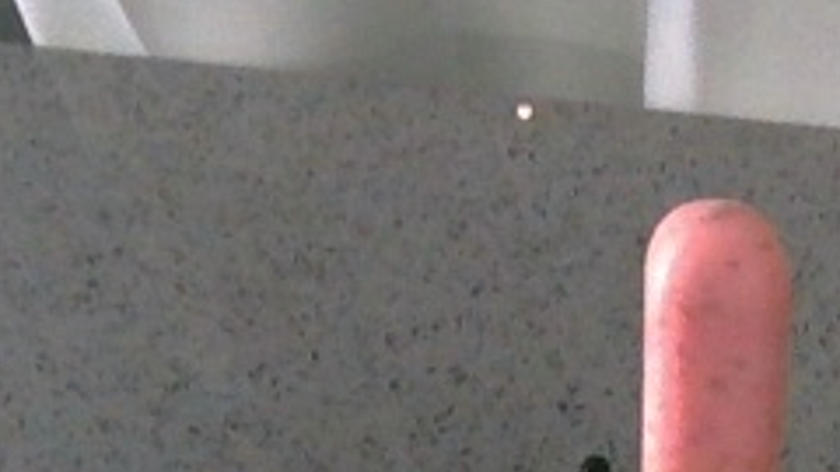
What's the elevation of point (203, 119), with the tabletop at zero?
0.000 m
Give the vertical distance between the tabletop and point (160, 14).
0.020 m
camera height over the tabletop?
0.281 m
